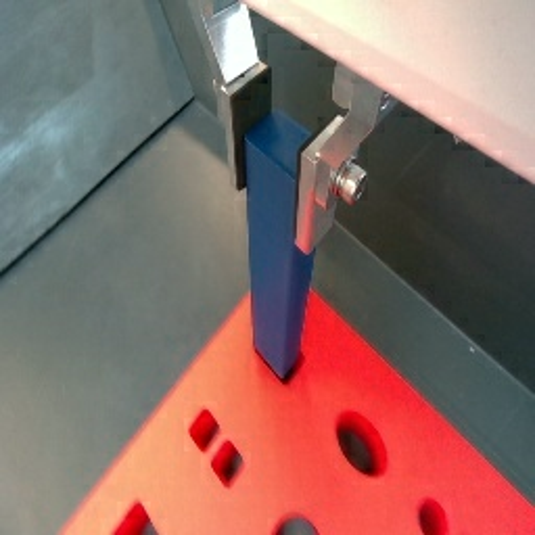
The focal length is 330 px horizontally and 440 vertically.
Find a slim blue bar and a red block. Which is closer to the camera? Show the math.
Slim blue bar: at (281, 274), depth: about 16.8 cm
Red block: at (385, 452), depth: about 22.1 cm
Depths: 16.8 < 22.1
Closer: slim blue bar
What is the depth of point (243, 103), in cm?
13.1
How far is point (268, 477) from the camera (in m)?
0.22
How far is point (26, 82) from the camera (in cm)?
37.1
